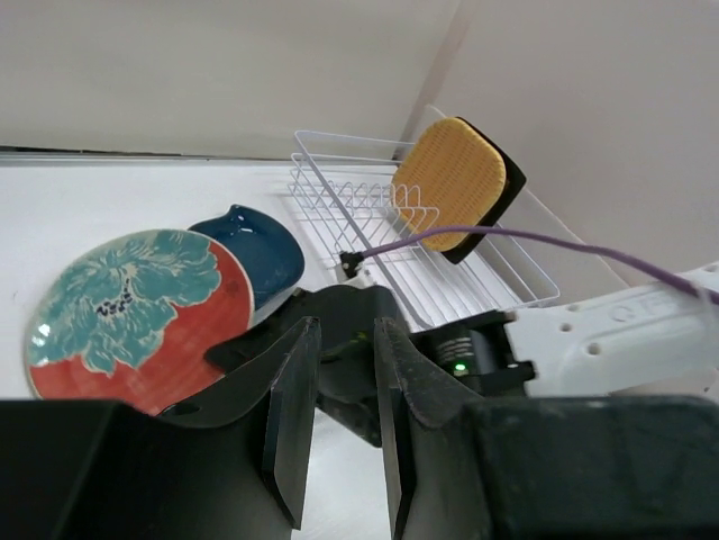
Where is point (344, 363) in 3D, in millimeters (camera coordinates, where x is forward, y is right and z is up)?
(258, -11, -51)

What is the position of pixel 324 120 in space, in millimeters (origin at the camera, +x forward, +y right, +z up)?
(866, -76, 306)

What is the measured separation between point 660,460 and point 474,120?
96.3 centimetres

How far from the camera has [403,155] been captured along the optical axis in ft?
3.502

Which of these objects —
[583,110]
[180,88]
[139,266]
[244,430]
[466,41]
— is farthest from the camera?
[466,41]

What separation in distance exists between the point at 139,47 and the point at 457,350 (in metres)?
0.586

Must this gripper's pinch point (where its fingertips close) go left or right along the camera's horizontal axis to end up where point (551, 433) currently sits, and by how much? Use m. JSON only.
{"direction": "right", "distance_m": 0.020}

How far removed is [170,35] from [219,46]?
2.84 inches

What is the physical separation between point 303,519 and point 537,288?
634 millimetres

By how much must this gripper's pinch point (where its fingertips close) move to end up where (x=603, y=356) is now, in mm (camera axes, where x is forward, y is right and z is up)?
(116, 152, -32)

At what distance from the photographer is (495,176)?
67.9 centimetres

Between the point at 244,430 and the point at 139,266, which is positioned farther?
the point at 139,266

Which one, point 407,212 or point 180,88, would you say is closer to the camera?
point 180,88

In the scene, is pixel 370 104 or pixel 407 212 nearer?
pixel 407 212

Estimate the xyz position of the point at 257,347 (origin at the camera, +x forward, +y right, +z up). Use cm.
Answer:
(38.2, -9.1, -6.1)

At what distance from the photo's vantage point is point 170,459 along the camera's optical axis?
0.046 meters

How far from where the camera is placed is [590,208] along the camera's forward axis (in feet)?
2.526

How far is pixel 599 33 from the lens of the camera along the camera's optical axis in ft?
2.307

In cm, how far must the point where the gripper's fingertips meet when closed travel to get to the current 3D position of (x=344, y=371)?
12.0

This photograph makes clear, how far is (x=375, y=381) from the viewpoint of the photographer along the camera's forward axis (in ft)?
0.897

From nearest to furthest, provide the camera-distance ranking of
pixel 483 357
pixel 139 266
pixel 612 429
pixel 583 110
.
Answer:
pixel 612 429 → pixel 483 357 → pixel 139 266 → pixel 583 110

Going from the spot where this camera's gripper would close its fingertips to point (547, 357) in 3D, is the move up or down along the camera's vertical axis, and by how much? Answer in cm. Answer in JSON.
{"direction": "down", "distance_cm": 3.4}

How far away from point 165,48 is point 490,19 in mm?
594

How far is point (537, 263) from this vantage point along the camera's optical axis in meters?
0.856

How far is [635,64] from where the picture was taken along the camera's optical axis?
675 mm

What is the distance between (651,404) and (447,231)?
0.652 metres

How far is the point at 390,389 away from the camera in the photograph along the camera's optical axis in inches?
3.48
